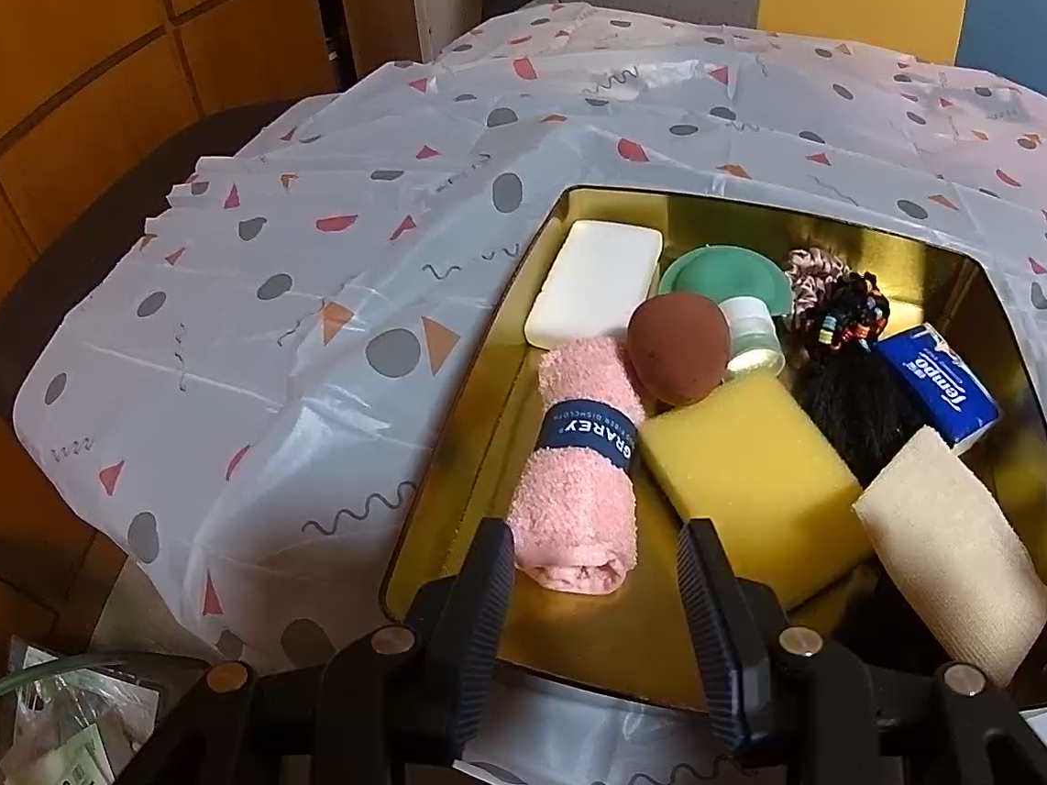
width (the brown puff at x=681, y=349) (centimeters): 5.2
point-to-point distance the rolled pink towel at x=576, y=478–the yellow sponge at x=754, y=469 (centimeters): 7.5
